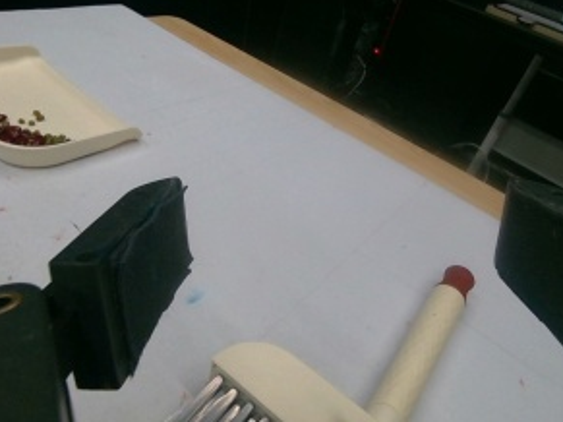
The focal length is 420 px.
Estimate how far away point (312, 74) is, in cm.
153.1
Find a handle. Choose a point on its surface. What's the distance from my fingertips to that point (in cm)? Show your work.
Where the fingertips would meet: pixel (341, 221), depth ≈ 11.2 cm
Handle: pixel (399, 391), depth ≈ 21.5 cm
Forward = object depth − fingertip depth = 21.5 − 11.2 = 10.3 cm
Right of the fingertips ≈ 3.8 cm
Down from the fingertips ≈ 9.5 cm
Distance = √(forward² + right² + down²) = √(10.3² + 3.8² + 9.5²) = 14.5 cm
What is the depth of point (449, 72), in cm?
167.2
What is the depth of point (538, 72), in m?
1.416
